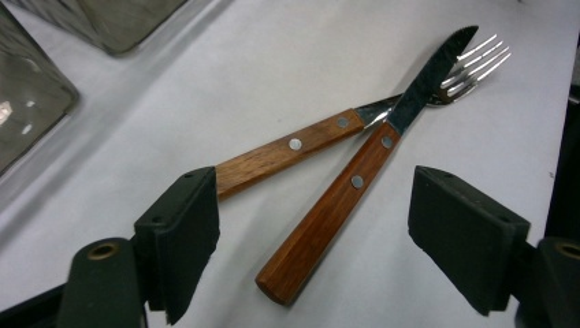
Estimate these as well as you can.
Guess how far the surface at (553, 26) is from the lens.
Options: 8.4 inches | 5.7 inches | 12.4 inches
8.4 inches
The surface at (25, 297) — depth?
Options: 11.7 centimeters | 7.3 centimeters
11.7 centimeters
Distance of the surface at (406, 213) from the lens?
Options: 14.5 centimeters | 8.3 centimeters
14.5 centimeters
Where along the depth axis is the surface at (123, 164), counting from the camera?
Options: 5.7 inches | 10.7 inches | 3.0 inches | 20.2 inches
5.7 inches
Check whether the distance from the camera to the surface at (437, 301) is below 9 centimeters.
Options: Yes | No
No
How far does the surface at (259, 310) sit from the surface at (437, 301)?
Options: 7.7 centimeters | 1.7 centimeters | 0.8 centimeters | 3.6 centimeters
7.7 centimeters
